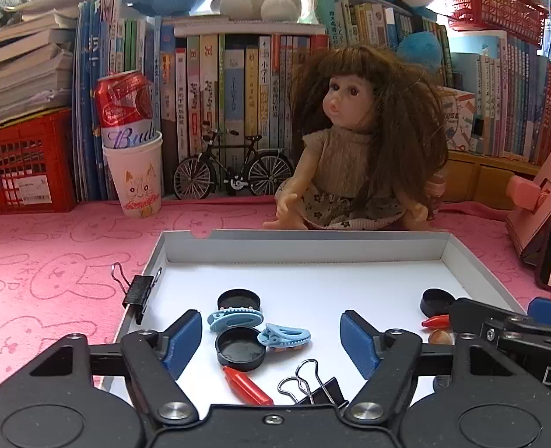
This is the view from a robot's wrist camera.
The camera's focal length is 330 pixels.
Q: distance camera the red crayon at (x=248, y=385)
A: 17.7 cm from the camera.
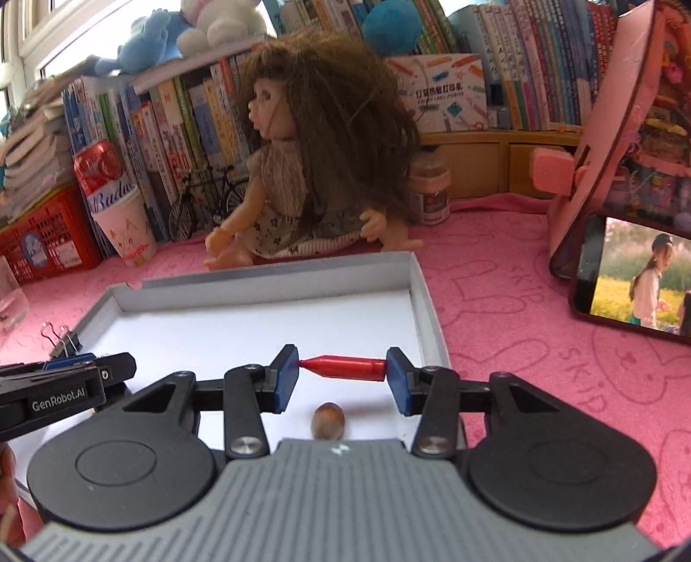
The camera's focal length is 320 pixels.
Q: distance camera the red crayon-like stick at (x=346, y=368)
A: 13.4 cm from the camera.
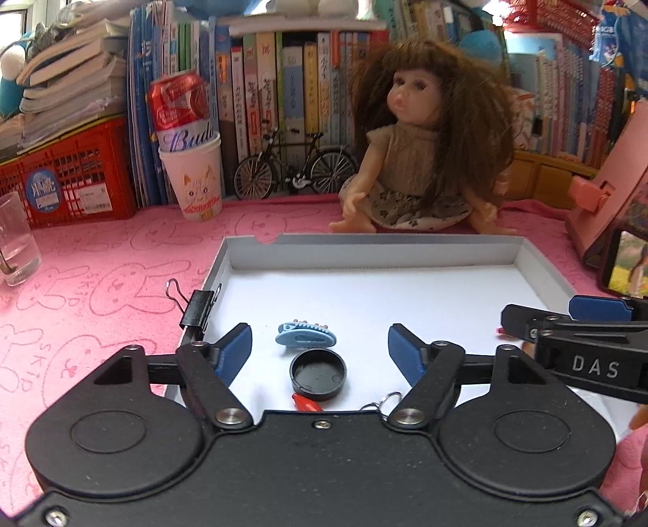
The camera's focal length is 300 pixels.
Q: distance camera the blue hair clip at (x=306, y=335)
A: 19.0 cm from the camera.
